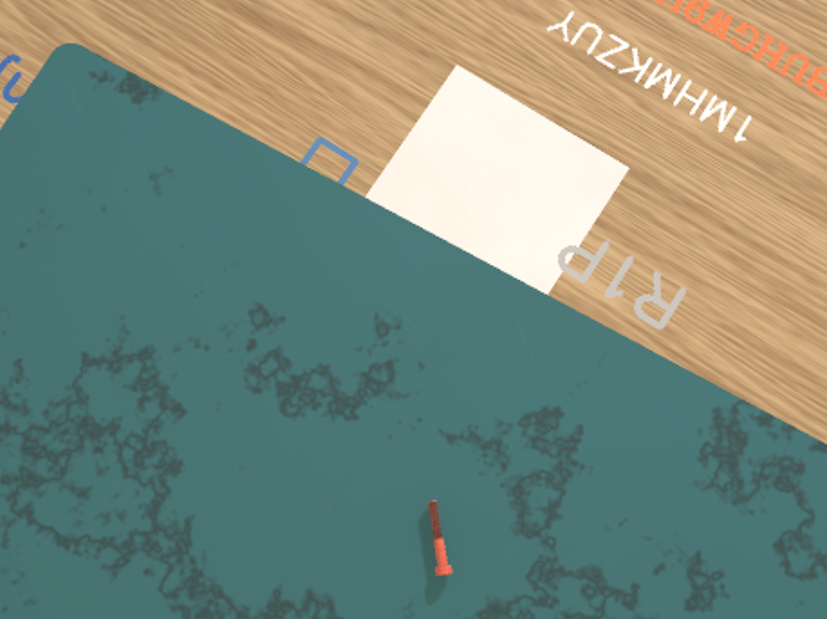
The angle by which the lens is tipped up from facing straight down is 16 degrees.
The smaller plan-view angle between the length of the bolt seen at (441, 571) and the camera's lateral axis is 81 degrees.
